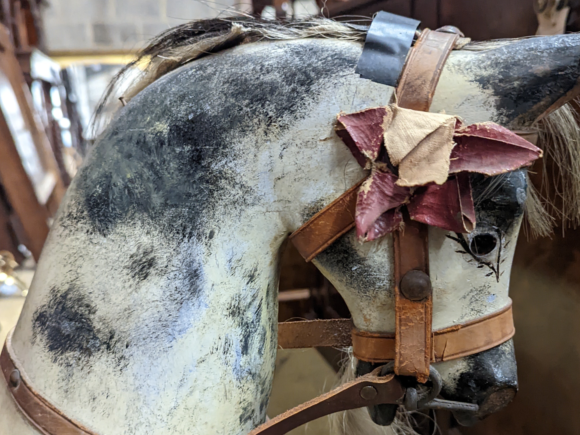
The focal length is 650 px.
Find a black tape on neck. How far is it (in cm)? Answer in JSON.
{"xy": [386, 47], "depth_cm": 42.3}
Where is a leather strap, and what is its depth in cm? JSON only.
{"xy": [412, 231], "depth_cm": 42.5}
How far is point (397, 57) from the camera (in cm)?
42.0
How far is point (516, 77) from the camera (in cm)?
40.7
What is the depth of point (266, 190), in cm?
42.6
